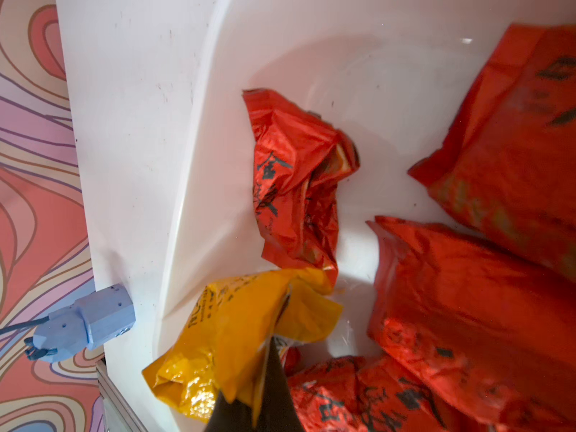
Determine the distance from point 311,122 to point 481,306.
(A) 0.7 inches
(B) 3.2 inches
(C) 1.5 inches
(D) 6.7 inches
=> B
Please compute the straight-line distance between point 517,380 and point 481,405. Measure in inches.
=> 0.5 inches
how far away is point 370,35 from point 398,362
(A) 52.1 inches
(B) 10.9 inches
(C) 23.8 inches
(D) 5.0 inches
=> D
